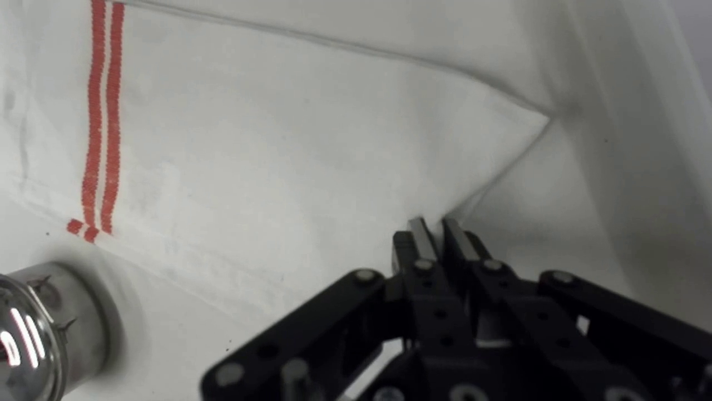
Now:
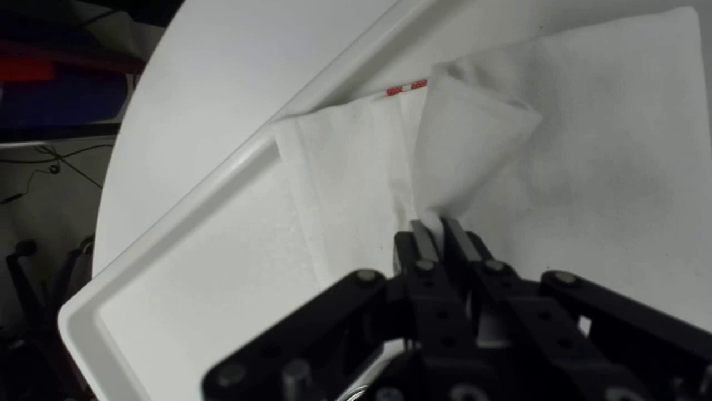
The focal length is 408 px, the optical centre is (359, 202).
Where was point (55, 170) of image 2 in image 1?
out of view
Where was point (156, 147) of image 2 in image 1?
out of view
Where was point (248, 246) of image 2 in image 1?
out of view
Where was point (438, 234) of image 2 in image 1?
on the gripper
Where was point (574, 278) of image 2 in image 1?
on the gripper
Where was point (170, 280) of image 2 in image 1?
out of view
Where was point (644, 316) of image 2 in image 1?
on the gripper
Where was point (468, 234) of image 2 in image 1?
on the gripper
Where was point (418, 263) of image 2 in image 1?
on the gripper
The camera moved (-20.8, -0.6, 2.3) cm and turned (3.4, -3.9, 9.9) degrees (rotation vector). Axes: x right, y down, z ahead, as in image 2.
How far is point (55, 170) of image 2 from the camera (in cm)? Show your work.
Match in image 1: out of view, so can't triangulate
Depth: about 164.9 cm
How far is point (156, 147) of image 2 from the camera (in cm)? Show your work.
Match in image 1: out of view, so can't triangulate
Depth: about 34.2 cm
